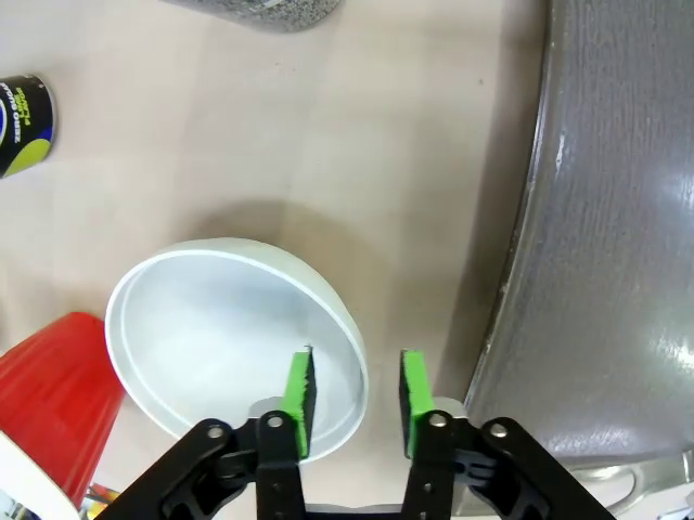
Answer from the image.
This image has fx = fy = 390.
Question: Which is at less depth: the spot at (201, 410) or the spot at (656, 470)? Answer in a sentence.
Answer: It looks like the spot at (201, 410) is nearer.

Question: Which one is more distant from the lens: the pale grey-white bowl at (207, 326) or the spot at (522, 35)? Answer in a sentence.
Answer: The pale grey-white bowl at (207, 326) is the more distant one.

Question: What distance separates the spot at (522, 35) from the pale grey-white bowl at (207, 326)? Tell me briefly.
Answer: Best guess: 7.8 in.

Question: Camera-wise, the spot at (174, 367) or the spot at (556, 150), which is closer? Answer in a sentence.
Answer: I'd say the spot at (556, 150).

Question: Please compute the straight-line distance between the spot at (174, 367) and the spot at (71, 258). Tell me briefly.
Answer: Best guess: 3.6 in.

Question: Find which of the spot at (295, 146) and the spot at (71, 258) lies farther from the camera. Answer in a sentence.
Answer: The spot at (71, 258) is the farther one.

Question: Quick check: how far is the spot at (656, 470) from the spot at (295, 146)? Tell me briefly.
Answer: Best guess: 14.1 in.

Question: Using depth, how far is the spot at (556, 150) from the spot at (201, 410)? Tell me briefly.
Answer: ~8.2 in

